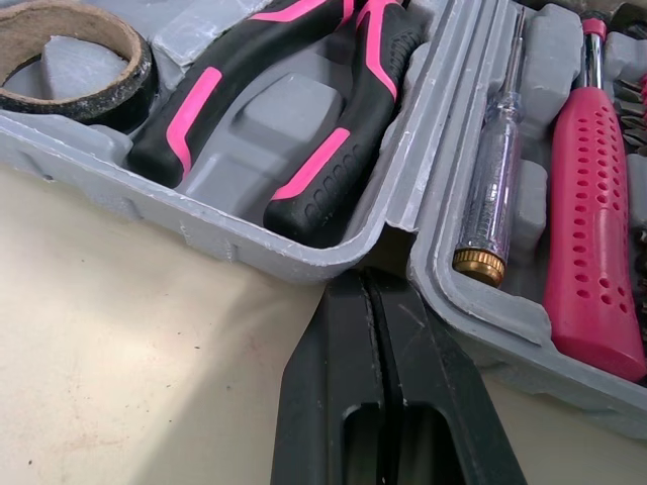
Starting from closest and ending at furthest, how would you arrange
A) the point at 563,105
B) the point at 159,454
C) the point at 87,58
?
the point at 159,454 → the point at 87,58 → the point at 563,105

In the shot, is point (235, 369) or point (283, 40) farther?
point (283, 40)

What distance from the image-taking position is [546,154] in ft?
0.410

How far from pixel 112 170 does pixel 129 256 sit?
2.1 centimetres

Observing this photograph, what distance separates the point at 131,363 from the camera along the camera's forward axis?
0.081 meters

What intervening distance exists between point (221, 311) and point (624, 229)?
3.95 inches

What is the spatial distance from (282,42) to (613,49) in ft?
0.412

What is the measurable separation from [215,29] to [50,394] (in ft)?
0.317

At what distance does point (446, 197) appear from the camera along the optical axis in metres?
0.089

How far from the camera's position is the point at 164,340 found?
0.274 feet

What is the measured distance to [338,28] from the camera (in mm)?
136

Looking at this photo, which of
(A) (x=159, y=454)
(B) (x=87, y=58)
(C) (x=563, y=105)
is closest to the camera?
(A) (x=159, y=454)

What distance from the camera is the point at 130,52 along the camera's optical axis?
101 millimetres

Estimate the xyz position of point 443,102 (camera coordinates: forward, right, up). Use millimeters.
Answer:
(106, 31, 38)

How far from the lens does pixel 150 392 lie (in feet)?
0.259

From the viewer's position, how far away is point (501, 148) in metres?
0.107

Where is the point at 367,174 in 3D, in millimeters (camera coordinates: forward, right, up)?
(96, 10, 17)

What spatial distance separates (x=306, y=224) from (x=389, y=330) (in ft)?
0.094

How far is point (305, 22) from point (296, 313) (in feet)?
0.281

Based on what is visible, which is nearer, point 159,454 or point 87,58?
point 159,454

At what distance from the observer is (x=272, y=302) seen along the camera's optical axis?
0.091 meters

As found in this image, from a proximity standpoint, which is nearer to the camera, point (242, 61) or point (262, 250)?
point (262, 250)

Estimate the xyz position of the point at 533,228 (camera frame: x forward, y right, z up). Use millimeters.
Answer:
(101, 53, 4)
